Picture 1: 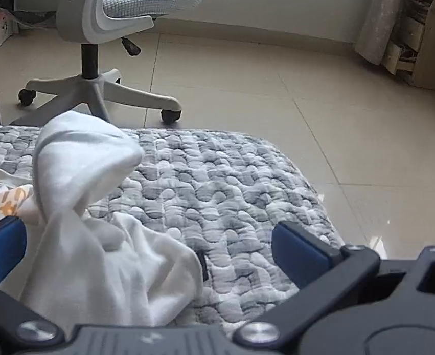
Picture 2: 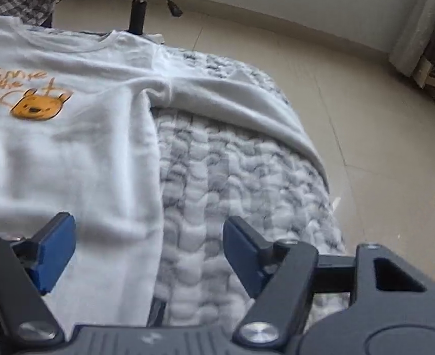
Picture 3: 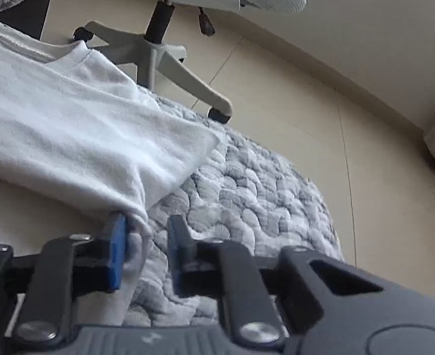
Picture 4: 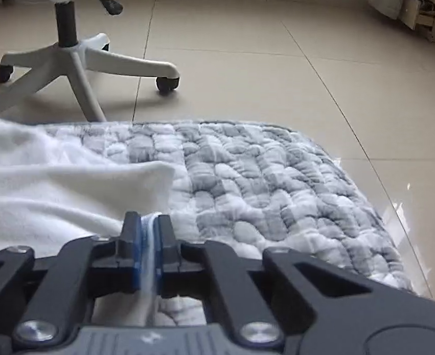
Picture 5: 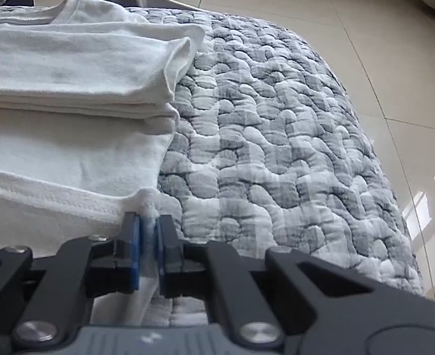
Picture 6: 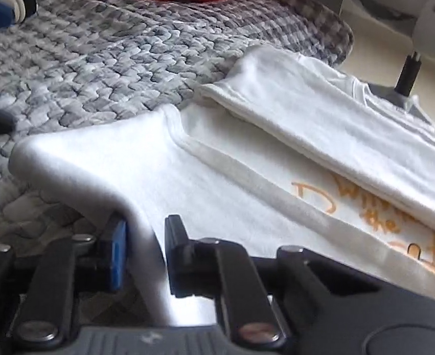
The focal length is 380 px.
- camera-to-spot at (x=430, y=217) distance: 0.24 m
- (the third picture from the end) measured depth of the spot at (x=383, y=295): 0.07 m
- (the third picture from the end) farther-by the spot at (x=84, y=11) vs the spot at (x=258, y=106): 0.47 m
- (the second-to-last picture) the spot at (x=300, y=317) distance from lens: 0.07 m
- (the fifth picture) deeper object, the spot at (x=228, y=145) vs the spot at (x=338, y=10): the spot at (x=338, y=10)
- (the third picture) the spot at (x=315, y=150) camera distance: 1.35 m
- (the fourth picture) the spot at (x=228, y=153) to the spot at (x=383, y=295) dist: 0.18 m
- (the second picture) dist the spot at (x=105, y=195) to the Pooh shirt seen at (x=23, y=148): 0.08 m
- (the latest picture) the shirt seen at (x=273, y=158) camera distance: 0.27 m
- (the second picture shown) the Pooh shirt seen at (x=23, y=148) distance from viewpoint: 0.27 m
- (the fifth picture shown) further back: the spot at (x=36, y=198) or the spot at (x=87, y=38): the spot at (x=87, y=38)
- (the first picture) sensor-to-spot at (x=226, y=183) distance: 0.37 m
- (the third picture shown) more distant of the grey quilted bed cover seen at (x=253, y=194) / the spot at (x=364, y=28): the spot at (x=364, y=28)
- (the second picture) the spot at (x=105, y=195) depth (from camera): 0.26 m
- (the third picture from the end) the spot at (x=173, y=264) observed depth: 0.09 m
